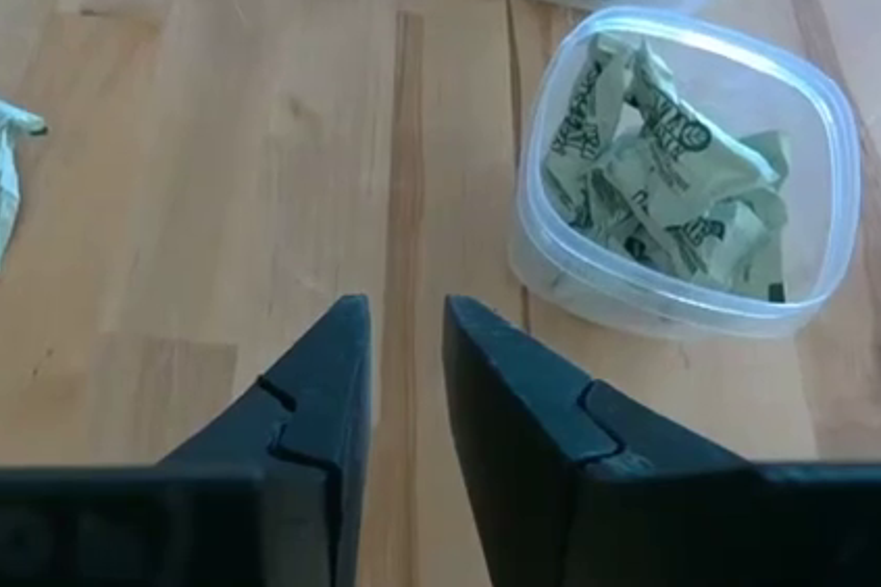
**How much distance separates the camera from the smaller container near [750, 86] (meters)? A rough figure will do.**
0.19 meters

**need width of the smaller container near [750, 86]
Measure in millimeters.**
85 millimeters

